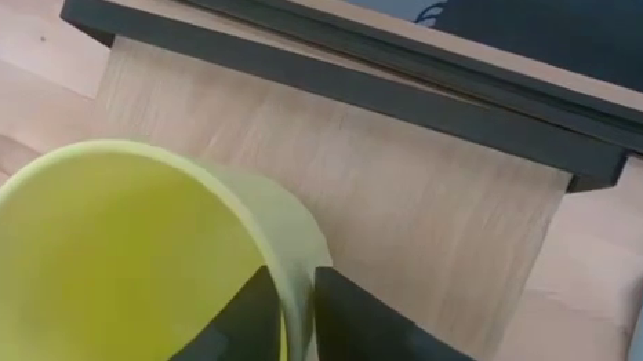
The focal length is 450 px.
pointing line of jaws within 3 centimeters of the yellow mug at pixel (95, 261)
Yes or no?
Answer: no
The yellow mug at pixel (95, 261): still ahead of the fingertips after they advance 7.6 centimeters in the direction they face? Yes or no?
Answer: no
